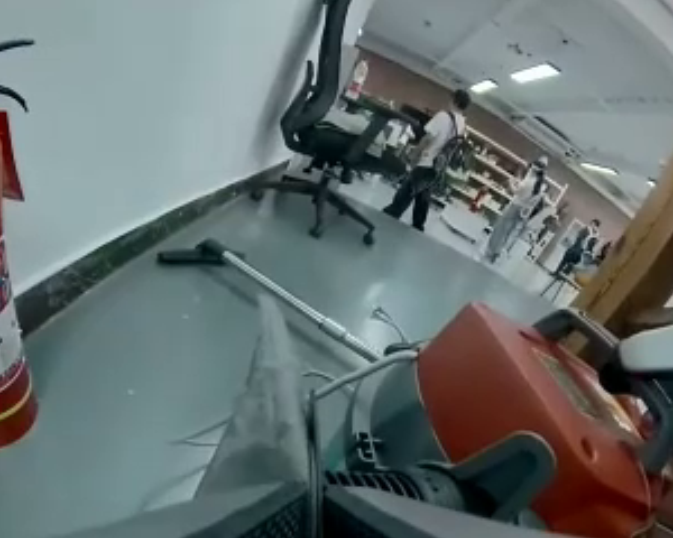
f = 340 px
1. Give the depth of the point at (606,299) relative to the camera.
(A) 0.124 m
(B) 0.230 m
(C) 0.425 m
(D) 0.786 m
D
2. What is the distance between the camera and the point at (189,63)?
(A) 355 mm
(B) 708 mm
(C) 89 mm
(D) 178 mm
B
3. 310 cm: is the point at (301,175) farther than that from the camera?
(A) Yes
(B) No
B
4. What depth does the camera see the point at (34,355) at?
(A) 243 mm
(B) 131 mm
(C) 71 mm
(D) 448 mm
D
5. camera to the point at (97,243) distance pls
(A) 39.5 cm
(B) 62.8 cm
B
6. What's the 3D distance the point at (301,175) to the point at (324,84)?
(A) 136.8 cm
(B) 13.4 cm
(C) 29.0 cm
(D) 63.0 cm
D
